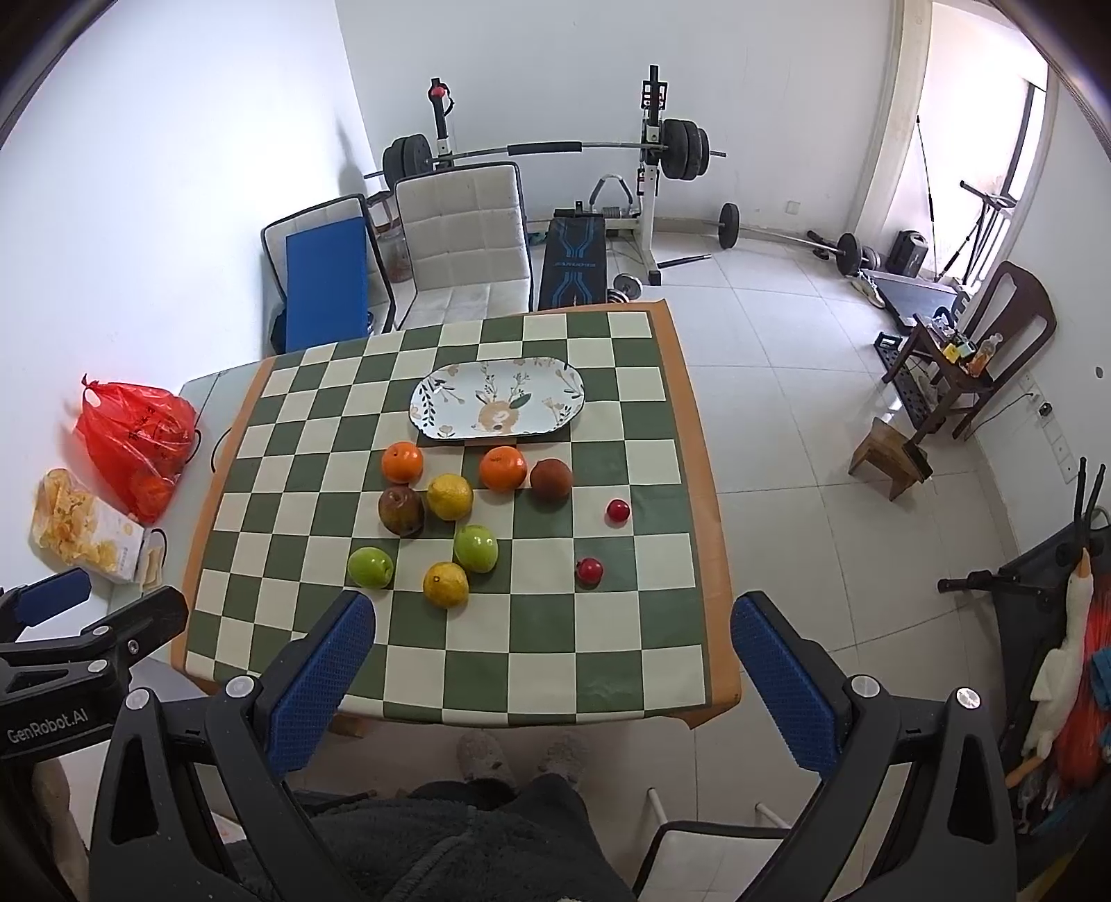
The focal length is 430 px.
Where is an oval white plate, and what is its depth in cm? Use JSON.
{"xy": [487, 399], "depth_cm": 67.4}
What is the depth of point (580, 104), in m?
1.572
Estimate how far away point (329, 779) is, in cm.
91.8
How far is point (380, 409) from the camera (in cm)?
69.0
